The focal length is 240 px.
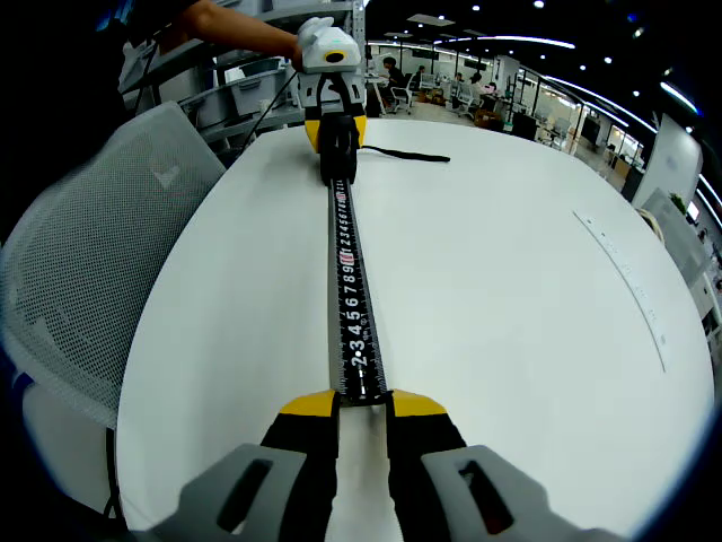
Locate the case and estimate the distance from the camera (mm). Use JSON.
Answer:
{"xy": [336, 148], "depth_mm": 247}

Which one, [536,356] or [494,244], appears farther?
[494,244]

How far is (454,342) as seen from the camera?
0.15 m

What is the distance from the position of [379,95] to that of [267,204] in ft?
13.96

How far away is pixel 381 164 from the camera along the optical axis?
1.063 feet

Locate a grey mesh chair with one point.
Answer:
(103, 260)

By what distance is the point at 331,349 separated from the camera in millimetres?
146

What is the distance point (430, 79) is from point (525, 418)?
253.71 inches

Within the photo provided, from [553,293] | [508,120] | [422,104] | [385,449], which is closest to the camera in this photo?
[385,449]

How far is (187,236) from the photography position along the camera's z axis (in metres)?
0.23

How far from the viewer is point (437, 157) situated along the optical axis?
33.1cm

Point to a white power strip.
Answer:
(631, 282)

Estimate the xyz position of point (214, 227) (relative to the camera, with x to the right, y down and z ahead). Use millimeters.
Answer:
(-175, -60, 235)

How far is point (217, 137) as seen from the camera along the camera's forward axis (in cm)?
83.2

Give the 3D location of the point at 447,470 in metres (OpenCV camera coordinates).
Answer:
(0.022, 0.052, 0.046)

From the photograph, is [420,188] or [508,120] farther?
[508,120]

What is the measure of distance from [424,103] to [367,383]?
6280 mm

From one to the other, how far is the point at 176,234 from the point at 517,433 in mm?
425

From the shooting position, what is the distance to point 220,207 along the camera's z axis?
10.36 inches

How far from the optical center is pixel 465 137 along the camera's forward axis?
465 mm
